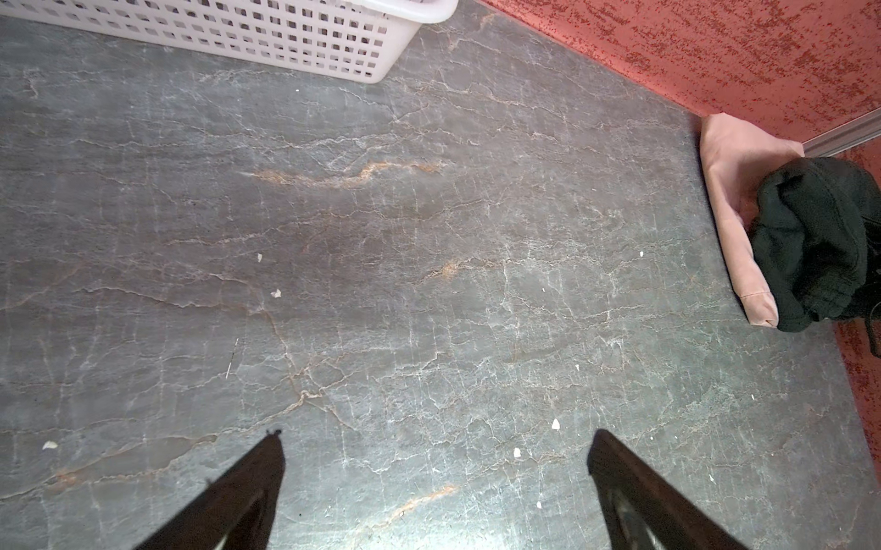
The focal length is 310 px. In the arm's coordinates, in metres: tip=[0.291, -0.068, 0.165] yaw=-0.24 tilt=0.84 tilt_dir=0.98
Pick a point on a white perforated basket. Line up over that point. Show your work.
White perforated basket: at (326, 37)
Spot straight below the gripper: (359, 409)
Error right in the picture ≈ -0.051 m
Error up in the picture ≈ 0.253 m
Picture right, in the arm's axes = (cos(yaw), sin(yaw)) = (cos(-0.24), sin(-0.24)) = (0.971, -0.238)
Picture up, in the arm's axes = (-sin(yaw), cos(yaw)) = (0.238, 0.971)
Move = error right × picture right + error up × picture up = -0.051 × (0.971, -0.238) + 0.253 × (0.238, 0.971) = (0.011, 0.258) m
New position = tip + move = (0.291, -0.068) + (0.011, 0.258) = (0.302, 0.190) m
Distance to move = √(0.011² + 0.258²) = 0.258 m
Lined up already (within 0.02 m)? 0.258 ≥ 0.02, so no
